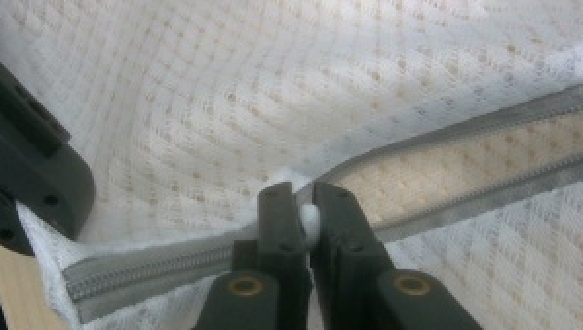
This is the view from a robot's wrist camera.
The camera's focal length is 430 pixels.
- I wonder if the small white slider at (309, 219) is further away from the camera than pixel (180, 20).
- no
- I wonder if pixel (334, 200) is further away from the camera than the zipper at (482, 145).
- no
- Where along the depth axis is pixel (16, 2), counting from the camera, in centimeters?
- roughly 15.4 centimeters
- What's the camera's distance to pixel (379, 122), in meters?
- roughly 0.113 meters
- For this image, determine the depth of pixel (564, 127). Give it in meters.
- roughly 0.112 meters
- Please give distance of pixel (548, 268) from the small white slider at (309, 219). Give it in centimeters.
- roughly 6.1 centimeters
